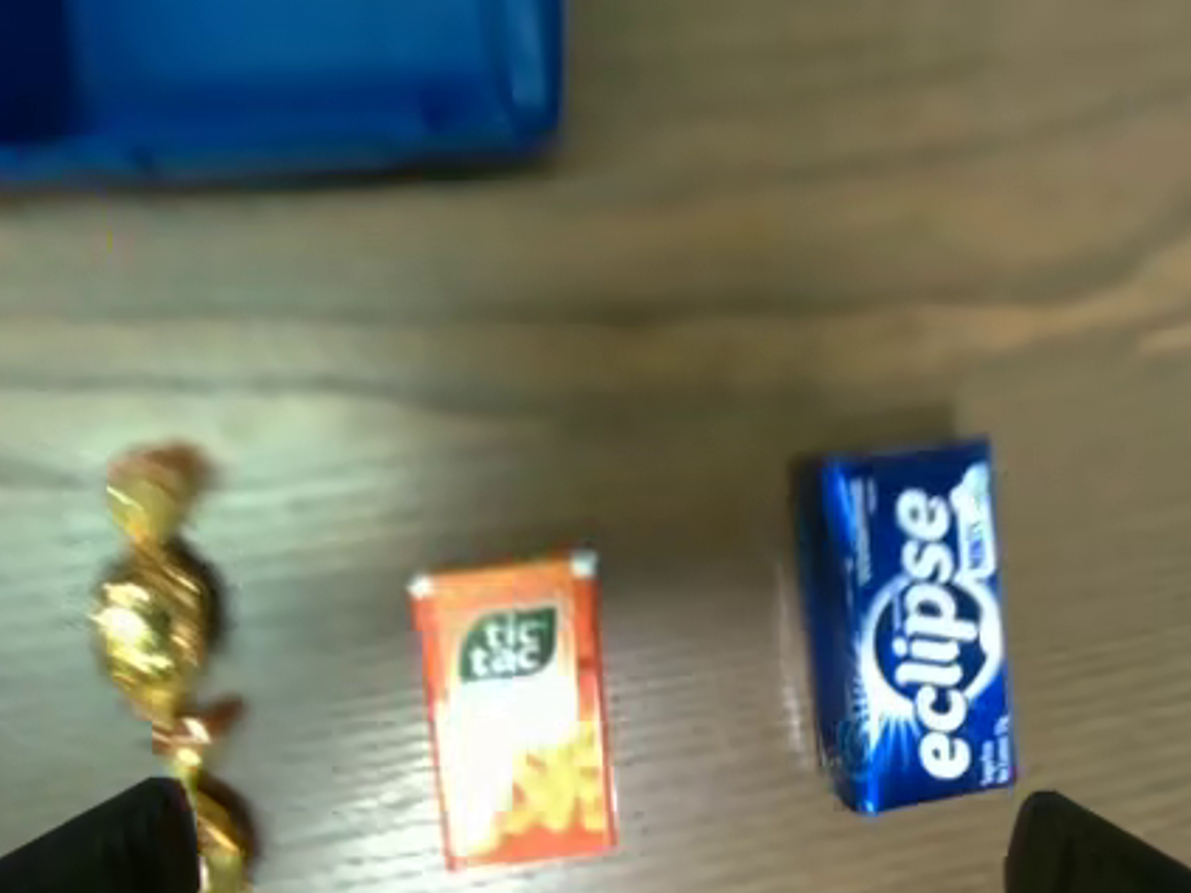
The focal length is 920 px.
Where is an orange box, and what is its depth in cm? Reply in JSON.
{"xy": [505, 618], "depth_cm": 18.0}
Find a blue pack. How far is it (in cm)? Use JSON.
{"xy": [893, 508], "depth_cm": 18.1}
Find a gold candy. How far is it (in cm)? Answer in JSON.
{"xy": [156, 595], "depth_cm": 17.7}
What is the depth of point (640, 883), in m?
0.206
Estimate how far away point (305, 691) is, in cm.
19.3
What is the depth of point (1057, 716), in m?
0.218
